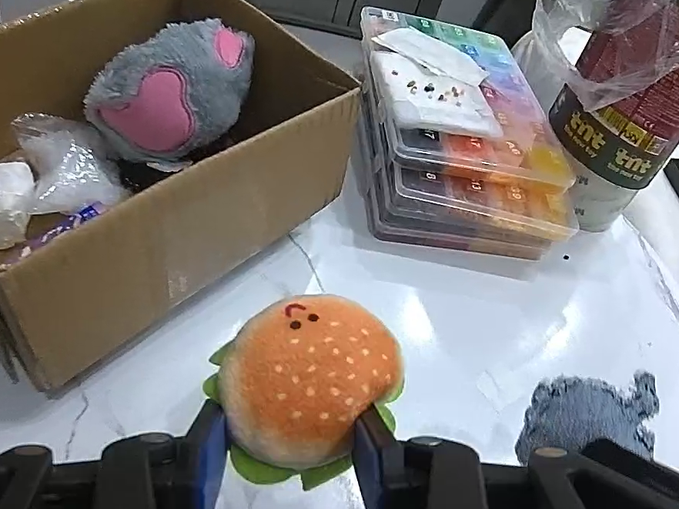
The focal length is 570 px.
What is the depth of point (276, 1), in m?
1.754
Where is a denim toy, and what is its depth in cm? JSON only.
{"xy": [591, 408], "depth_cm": 17.7}
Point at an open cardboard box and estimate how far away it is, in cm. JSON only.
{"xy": [160, 242], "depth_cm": 22.9}
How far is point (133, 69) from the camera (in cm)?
27.2
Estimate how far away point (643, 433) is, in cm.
17.6
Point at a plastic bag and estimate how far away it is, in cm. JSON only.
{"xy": [645, 72], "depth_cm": 27.5}
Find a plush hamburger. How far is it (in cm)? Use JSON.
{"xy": [310, 385], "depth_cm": 13.9}
